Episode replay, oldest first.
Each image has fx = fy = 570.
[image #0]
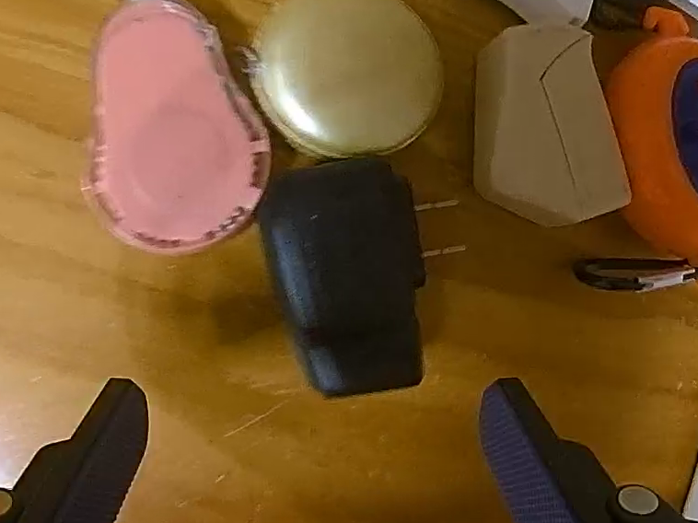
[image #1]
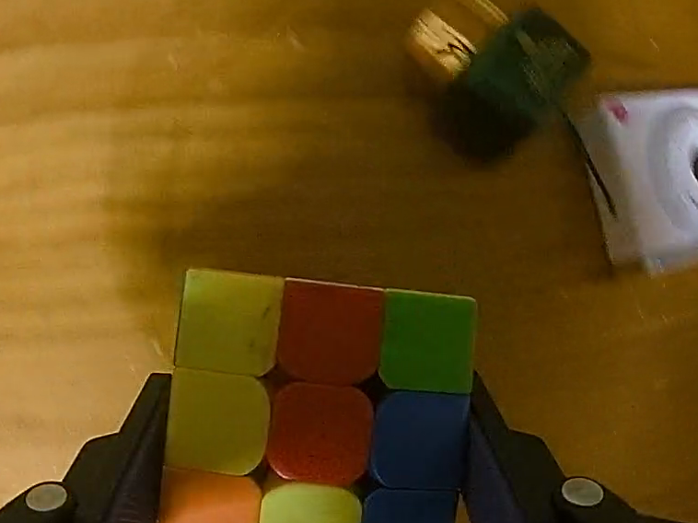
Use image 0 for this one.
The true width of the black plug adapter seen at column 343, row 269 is 3.9 cm.
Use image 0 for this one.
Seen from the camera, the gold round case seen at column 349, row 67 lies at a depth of 14.8 cm.
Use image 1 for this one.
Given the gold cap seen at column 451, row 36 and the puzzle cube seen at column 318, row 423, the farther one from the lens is the gold cap.
